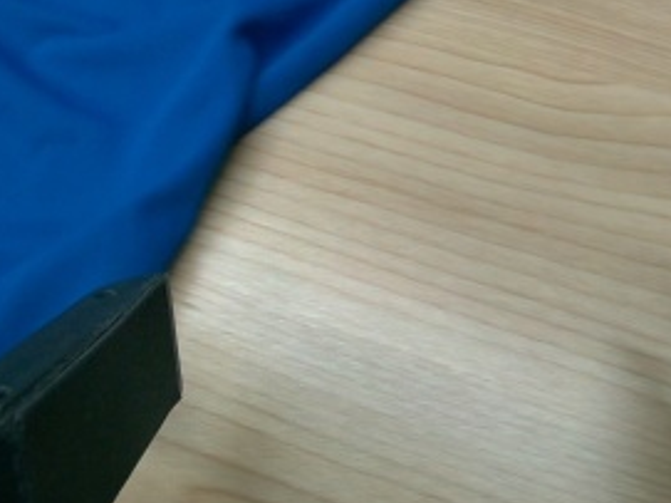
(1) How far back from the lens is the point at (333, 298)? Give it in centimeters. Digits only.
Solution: 12.3
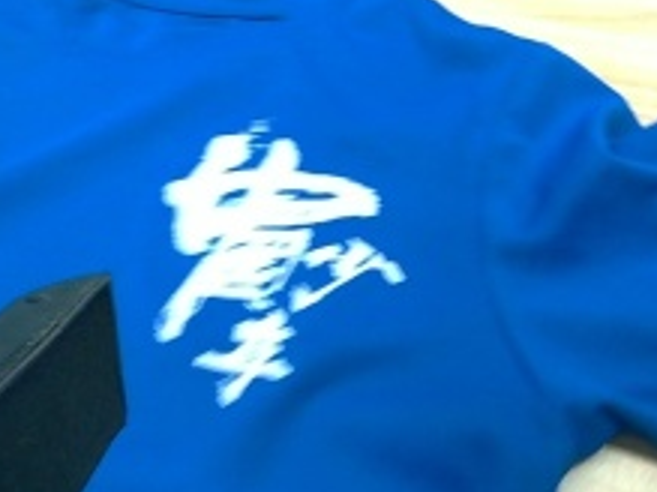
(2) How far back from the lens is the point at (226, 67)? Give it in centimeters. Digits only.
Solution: 24.1
